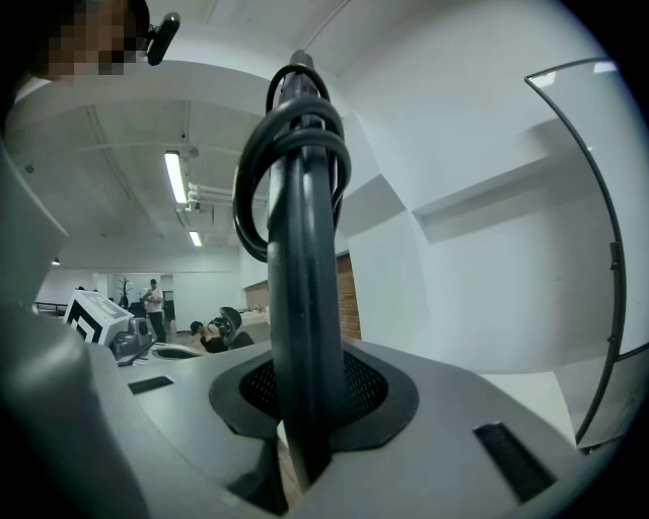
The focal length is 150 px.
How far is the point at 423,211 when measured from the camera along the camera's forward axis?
657mm

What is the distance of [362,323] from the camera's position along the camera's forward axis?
0.86 m

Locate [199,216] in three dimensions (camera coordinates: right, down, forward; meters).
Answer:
(-2.535, -0.870, 2.546)

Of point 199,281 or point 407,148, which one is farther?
point 199,281

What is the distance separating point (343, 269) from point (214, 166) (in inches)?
92.53

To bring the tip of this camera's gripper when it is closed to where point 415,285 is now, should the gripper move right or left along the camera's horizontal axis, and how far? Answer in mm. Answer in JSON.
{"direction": "right", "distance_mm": 411}

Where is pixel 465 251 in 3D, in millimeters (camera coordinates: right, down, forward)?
(675, -35, 573)

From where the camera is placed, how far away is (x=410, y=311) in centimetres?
62.9

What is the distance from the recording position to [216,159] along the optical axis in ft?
5.48

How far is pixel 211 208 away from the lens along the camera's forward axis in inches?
96.37

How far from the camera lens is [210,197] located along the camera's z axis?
83.06 inches

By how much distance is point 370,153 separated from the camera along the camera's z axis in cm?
60.9

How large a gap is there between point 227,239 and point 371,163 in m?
4.88

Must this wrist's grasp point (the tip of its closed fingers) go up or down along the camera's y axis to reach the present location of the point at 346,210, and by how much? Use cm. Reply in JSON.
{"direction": "up", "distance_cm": 32.0}

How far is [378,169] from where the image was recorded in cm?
58.3

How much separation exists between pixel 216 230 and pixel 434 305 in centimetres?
441.2

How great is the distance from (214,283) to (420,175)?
5585mm

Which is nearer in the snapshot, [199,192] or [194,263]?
[199,192]

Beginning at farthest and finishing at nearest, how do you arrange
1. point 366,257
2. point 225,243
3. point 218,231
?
point 225,243
point 218,231
point 366,257

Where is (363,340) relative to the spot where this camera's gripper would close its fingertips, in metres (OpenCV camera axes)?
(0.246, 0.437, 0.741)

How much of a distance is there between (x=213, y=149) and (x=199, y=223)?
76.94 inches

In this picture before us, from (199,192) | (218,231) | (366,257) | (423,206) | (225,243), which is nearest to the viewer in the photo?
(423,206)

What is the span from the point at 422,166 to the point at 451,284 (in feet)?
1.92

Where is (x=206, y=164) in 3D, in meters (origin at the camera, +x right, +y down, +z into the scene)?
(-1.697, -1.365, 1.675)

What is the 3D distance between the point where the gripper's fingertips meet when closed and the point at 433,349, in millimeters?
724

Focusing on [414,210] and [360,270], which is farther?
[360,270]

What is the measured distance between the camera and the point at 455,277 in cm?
61.2
